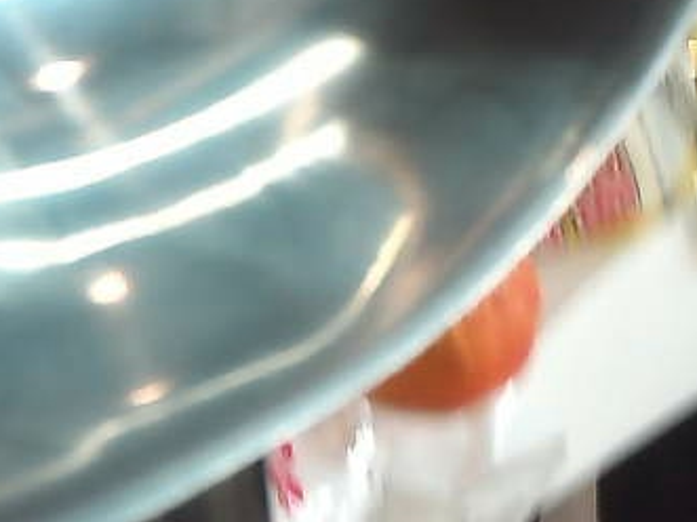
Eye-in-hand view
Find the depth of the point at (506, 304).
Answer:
28 centimeters
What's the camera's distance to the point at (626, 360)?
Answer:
51 centimeters
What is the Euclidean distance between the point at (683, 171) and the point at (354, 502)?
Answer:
18 centimeters
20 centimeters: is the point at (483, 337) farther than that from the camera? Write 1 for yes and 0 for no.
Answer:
1
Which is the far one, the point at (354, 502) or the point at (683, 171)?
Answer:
the point at (683, 171)
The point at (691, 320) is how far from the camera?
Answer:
59 centimeters
